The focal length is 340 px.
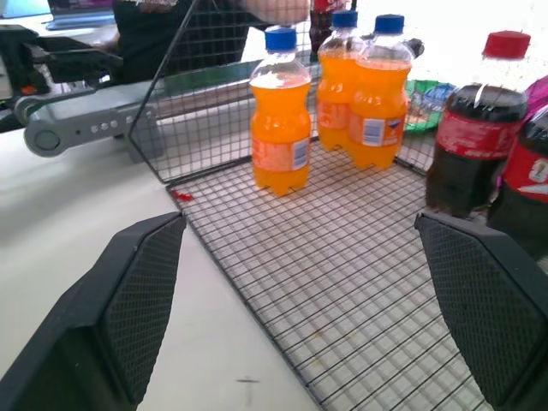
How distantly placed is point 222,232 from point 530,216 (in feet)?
0.82

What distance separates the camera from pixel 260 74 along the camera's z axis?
1.012 ft

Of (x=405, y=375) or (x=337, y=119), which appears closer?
(x=405, y=375)

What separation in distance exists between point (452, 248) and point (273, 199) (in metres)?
0.28

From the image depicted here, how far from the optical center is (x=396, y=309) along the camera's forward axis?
0.24 meters

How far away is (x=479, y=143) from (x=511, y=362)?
0.26 metres

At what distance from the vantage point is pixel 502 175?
10.33 inches

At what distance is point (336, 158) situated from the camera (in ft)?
1.40

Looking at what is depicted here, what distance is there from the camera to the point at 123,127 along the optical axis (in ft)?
1.32

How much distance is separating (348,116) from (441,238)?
1.107ft

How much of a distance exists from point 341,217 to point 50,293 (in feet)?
0.86

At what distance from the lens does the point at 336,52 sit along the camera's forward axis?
37.8cm

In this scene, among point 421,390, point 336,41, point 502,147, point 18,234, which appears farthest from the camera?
point 336,41

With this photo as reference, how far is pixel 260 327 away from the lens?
23.6 cm

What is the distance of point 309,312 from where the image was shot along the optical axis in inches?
9.61

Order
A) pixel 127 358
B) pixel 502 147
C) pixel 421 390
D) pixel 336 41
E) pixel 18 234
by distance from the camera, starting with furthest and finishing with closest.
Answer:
pixel 336 41 > pixel 18 234 > pixel 502 147 > pixel 421 390 > pixel 127 358

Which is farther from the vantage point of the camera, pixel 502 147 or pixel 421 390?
pixel 502 147

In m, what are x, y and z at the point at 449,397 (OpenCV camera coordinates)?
(0.104, 0.113, 0.194)

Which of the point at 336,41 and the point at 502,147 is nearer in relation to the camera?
the point at 502,147

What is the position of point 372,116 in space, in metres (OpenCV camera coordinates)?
(0.108, -0.094, 0.360)

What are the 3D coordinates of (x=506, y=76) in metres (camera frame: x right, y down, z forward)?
(0.184, -0.100, 0.260)

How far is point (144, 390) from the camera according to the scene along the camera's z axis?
70 mm

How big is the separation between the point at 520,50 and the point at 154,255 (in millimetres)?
309
